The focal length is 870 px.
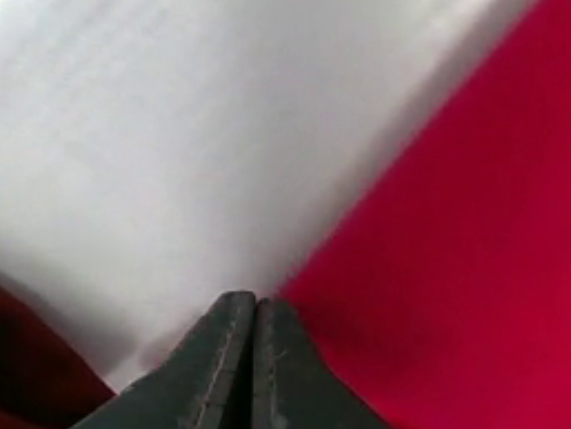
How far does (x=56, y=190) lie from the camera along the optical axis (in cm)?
14.7

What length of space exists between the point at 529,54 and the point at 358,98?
1.03 inches

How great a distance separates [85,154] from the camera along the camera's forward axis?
143 millimetres

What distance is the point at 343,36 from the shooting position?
130 mm

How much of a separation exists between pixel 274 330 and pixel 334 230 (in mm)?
31

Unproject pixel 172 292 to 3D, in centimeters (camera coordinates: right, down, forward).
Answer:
(-2.0, 1.4, 15.7)

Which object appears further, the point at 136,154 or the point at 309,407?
the point at 136,154

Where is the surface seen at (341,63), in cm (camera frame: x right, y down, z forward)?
(0.8, -2.3, 13.2)

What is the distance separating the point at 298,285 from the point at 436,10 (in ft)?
0.174

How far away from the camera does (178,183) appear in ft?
0.474

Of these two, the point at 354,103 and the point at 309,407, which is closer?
the point at 309,407

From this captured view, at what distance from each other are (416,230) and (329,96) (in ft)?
0.088

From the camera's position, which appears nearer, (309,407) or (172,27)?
(309,407)

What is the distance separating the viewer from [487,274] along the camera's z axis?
14.5 centimetres

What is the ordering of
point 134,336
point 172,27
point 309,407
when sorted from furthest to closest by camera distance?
point 134,336
point 172,27
point 309,407

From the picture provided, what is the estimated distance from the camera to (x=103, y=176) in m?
0.145

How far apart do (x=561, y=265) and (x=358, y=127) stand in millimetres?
41

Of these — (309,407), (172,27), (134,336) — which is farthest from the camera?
(134,336)

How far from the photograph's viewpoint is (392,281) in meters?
0.148

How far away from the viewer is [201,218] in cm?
14.8

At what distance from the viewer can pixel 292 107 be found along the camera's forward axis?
0.136 meters

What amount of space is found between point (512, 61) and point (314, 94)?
3.0 cm

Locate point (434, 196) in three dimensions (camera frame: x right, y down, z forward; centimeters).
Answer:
(2.4, -0.3, 14.0)
